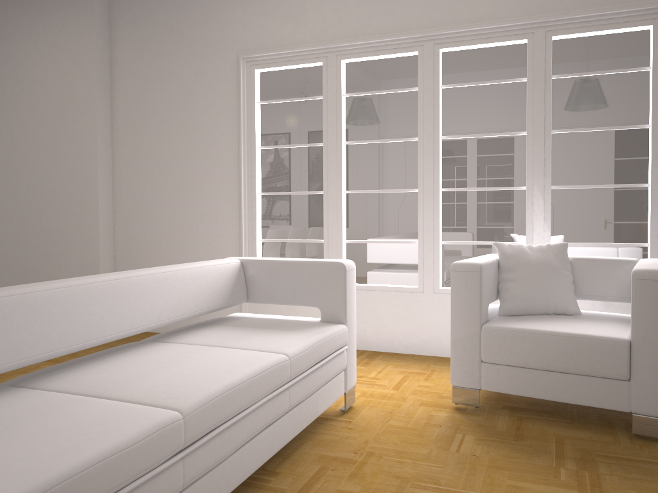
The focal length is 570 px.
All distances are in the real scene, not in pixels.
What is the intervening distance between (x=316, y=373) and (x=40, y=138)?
434cm

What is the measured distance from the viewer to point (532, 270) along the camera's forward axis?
3397mm

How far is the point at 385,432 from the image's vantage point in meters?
2.90

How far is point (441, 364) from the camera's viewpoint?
4.21 meters

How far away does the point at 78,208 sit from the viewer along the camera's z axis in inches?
216

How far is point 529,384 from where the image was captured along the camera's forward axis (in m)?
3.03

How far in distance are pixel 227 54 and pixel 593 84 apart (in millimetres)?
2993

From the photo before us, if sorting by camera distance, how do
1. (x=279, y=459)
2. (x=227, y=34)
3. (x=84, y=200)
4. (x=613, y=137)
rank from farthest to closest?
1. (x=84, y=200)
2. (x=227, y=34)
3. (x=613, y=137)
4. (x=279, y=459)

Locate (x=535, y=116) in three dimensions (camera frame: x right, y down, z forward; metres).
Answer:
(1.49, -0.85, 4.12)

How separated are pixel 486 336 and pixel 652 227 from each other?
165 cm

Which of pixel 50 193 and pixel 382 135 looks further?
pixel 50 193

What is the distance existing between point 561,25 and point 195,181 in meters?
3.25

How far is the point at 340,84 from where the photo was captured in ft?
15.3

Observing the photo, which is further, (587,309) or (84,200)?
(84,200)

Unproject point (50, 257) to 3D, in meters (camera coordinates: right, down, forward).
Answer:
(-2.75, 0.22, 5.63)

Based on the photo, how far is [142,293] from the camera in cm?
251

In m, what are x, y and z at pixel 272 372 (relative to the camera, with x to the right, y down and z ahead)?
(-0.22, 0.55, 2.27)

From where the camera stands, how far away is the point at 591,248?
4.06 metres

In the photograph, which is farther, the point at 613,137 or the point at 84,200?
the point at 84,200

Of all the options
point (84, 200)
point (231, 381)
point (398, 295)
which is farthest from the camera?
point (84, 200)

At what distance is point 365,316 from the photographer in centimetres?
465

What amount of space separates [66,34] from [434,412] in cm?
483

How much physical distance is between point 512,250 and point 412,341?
4.41 feet
